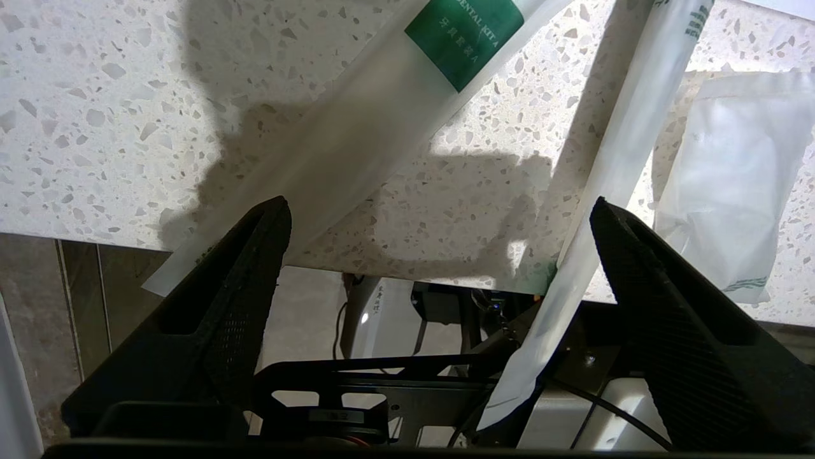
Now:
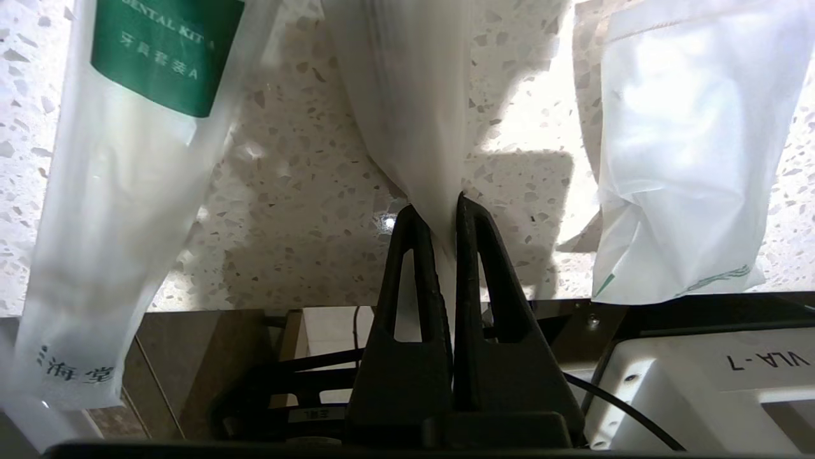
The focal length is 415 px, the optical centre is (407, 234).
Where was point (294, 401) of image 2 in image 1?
[315, 401]
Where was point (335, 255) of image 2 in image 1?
[455, 235]
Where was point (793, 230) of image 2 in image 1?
[789, 268]
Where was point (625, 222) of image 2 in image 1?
[684, 237]
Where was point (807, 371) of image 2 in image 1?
hidden
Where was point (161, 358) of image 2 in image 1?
hidden
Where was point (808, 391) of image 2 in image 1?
hidden
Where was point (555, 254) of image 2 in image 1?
hidden
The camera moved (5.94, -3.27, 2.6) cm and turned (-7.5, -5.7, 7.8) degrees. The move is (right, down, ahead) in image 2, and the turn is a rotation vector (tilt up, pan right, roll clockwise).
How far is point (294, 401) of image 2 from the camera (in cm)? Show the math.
In image 1: (315, 401)
Lens distortion: small
Corrected for the turn = (315, 401) rotated by (7.5, 5.7, -7.8) degrees = (379, 346)
Disparity in x = 379 - 294 = 85 px
Pixels from centre = 379 - 407 = -28 px
Depth = (focal length * move right - pixels from centre * move ahead) / disparity = (415 * 5.94 - (-28) * 2.6) / 85 = (2465.1 - (-72.8)) / 85 = 2537.9 / 85 = 29.9 cm
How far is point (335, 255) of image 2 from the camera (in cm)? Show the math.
In image 1: (455, 235)
Lens distortion: small
Corrected for the turn = (455, 235) rotated by (7.5, 5.7, -7.8) degrees = (494, 170)
Disparity in x = 494 - 335 = 159 px
Pixels from centre = 494 - 407 = 87 px
Depth = (focal length * move right - pixels from centre * move ahead) / disparity = (415 * 5.94 - 87 * 2.6) / 159 = (2465.1 - 226.2) / 159 = 2238.9 / 159 = 14.1 cm
